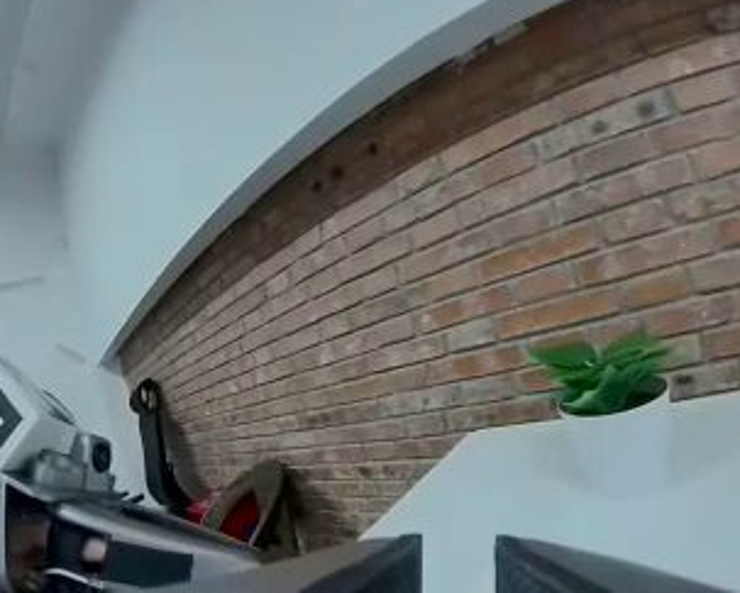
Work out how far the surface at (555,284) is from the camera's viewpoint.
Somewhere near 621 millimetres.
which one closer to camera, the surface at (648,369) or the surface at (316,79)?
The surface at (648,369) is the nearer one.
camera to the surface at (602,545) distance pls
The camera is 218 millimetres from the surface at (602,545).
